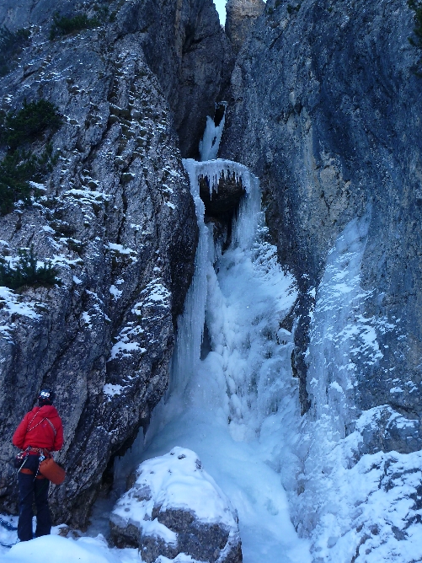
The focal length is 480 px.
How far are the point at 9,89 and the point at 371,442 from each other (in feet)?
48.5

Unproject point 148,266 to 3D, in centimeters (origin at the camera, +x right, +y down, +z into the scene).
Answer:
(-158, -38, 1204)

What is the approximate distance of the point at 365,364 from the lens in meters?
10.0

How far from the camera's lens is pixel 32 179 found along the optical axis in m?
11.9

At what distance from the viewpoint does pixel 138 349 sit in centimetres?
1093

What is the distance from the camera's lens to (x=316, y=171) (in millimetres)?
14147

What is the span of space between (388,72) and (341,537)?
10.00 m

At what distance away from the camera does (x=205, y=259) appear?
1528cm

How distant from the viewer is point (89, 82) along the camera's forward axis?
49.5ft

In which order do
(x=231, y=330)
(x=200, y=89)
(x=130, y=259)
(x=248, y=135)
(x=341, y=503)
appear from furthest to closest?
(x=200, y=89)
(x=248, y=135)
(x=231, y=330)
(x=130, y=259)
(x=341, y=503)

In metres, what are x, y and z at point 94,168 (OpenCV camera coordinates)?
(-3.17, -3.09, 12.90)

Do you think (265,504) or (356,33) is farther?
(356,33)

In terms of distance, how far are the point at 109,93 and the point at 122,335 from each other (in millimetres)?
8554

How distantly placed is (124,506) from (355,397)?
510cm

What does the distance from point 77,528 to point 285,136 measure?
12910 mm

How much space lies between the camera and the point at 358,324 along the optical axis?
1064 cm

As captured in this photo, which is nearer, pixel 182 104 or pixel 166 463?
pixel 166 463

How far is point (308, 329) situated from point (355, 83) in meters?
6.68

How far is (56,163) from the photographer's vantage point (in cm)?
1236

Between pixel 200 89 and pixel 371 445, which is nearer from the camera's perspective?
pixel 371 445

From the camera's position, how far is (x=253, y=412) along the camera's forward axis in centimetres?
1290

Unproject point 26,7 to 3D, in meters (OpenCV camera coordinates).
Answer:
(-7.44, -11.06, 18.94)

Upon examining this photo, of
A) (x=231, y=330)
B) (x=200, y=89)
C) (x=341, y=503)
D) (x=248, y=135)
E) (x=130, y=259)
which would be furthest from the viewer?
(x=200, y=89)
